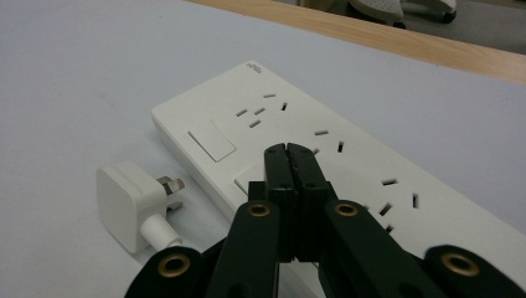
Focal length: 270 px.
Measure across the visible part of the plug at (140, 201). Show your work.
Actual size ≈ 3.8 cm
Edge pixels: (140, 168), (140, 250)
Apparent size = 250 − 168 = 82 px
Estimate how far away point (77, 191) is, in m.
0.159
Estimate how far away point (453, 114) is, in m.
0.196
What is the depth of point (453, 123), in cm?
19.0
